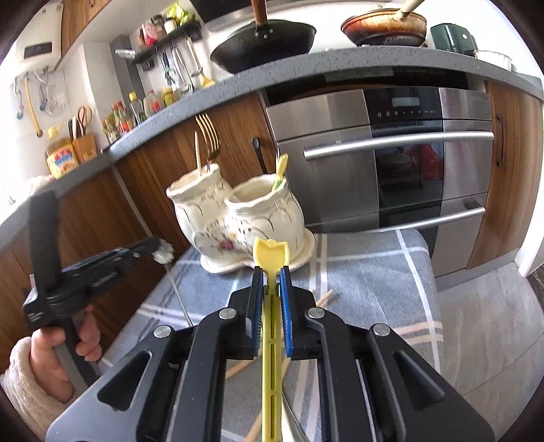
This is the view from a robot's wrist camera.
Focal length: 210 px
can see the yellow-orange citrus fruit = No
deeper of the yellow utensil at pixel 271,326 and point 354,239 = Point 354,239
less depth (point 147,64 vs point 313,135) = Point 313,135
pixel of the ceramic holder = 238,218
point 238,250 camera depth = 27.6 centimetres
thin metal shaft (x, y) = 179,292
